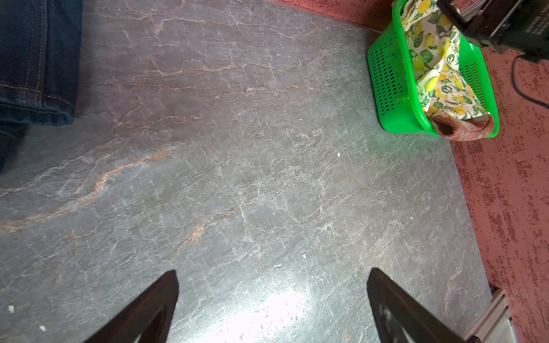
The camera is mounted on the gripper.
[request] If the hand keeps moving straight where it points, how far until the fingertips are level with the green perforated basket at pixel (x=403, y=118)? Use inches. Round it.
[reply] ~12 inches
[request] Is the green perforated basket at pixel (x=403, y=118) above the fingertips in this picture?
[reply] Yep
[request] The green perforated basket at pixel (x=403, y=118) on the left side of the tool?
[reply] Nope
